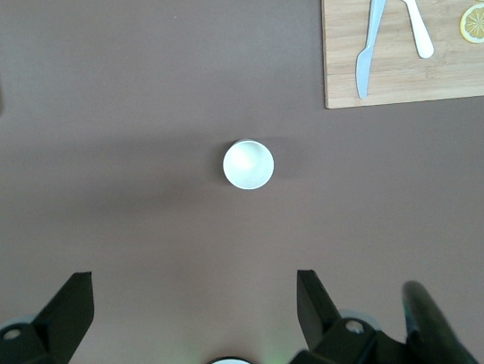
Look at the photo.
How far must I translate sideways so my jaws align with the cup @ (248, 161)? Answer: right: 67 millimetres
Estimate how much forward motion is left before the fingertips draw level with the cup @ (248, 161). Answer: 433 millimetres
